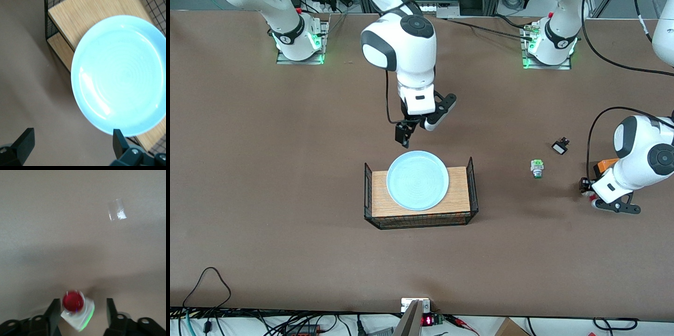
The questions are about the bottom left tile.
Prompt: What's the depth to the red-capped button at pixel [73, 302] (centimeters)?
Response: Around 16.8 cm.

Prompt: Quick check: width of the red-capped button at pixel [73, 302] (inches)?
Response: Roughly 1.1 in.

